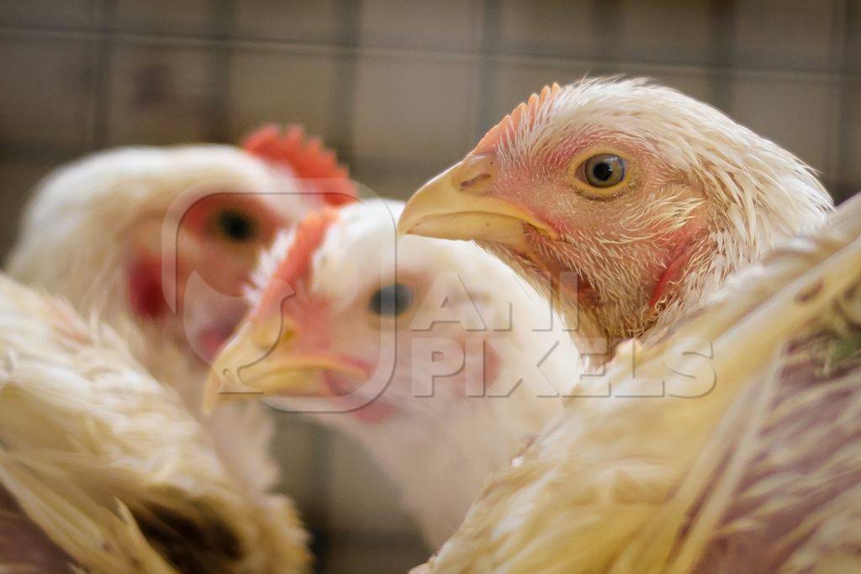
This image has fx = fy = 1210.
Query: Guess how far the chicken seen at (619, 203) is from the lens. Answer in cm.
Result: 23.0 cm, roughly.
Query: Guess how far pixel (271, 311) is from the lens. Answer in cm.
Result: 26.5 cm, roughly.
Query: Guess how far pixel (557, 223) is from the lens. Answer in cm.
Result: 23.3 cm, roughly.
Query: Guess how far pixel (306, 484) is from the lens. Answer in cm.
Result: 29.2 cm, roughly.
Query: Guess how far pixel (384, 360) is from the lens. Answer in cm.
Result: 26.8 cm, roughly.
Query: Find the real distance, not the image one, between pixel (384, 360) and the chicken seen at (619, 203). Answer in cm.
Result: They're about 6.8 cm apart.
